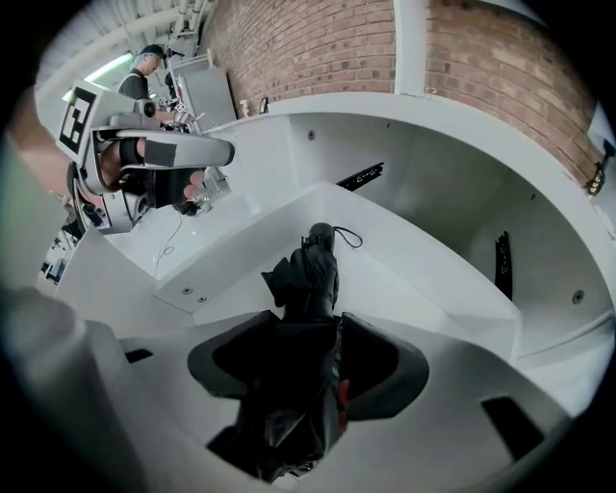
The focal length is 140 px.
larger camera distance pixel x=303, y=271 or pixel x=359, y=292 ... Pixel x=359, y=292
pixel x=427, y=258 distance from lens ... 5.6 inches
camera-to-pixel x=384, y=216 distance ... 6.6 inches
